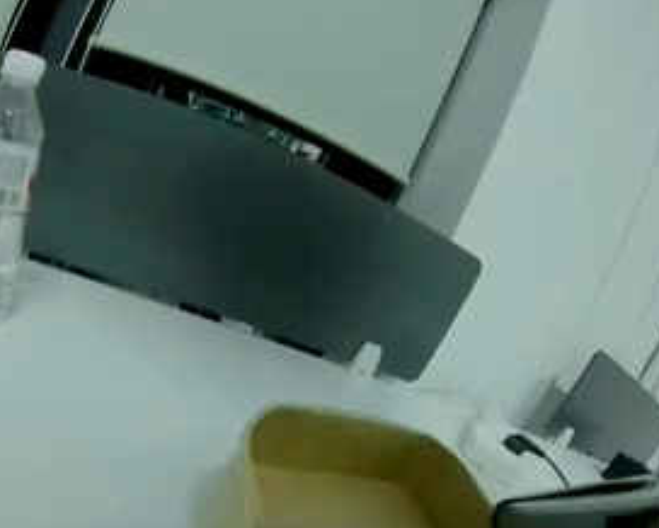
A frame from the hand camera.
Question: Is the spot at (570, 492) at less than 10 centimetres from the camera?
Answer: nope

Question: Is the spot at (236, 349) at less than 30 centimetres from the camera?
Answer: nope

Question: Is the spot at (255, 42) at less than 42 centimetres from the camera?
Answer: nope

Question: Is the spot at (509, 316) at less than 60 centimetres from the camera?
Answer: nope

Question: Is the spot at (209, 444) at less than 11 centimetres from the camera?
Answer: nope

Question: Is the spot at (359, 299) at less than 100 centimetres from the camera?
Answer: yep

